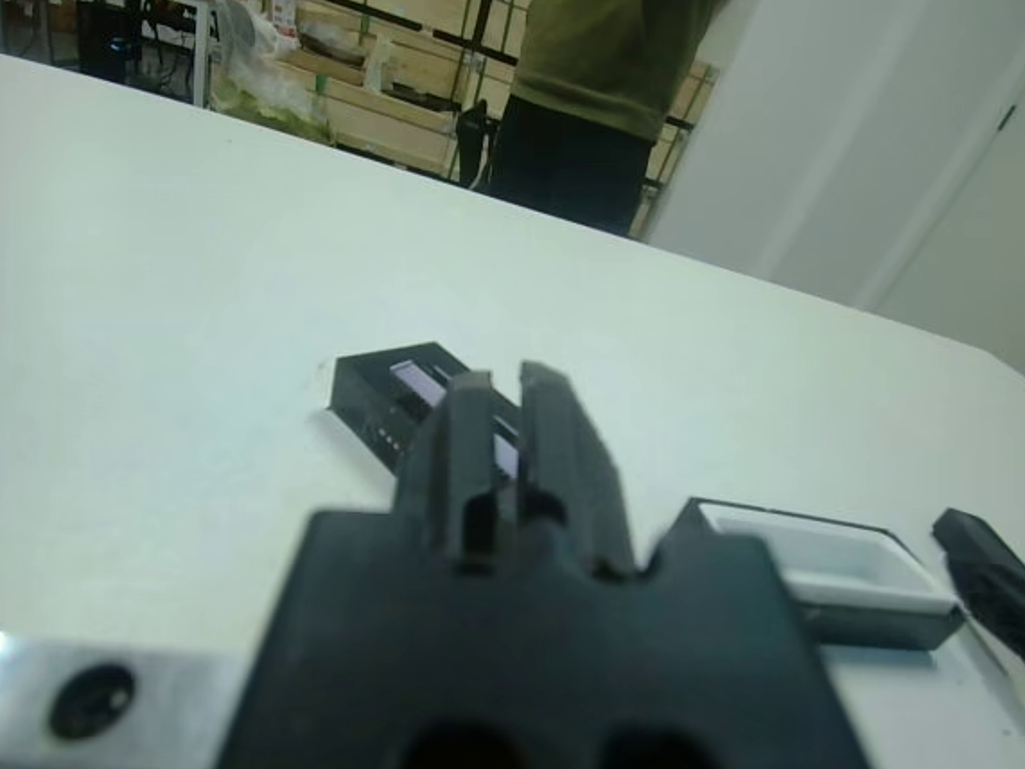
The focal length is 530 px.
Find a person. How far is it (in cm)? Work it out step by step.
Location: (605, 61)
Opposite edges: (517, 64), (666, 111)
Span in the image = sqrt((666 - 517)^2 + (111 - 64)^2) = 156 px
True span: about 30.2 cm
Distance from the camera = focal length * true span / span in the image = 530 * 30.2 / 156 = 102.6 cm
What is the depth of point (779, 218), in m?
2.457
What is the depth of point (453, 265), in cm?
41.5
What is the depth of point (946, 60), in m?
2.044
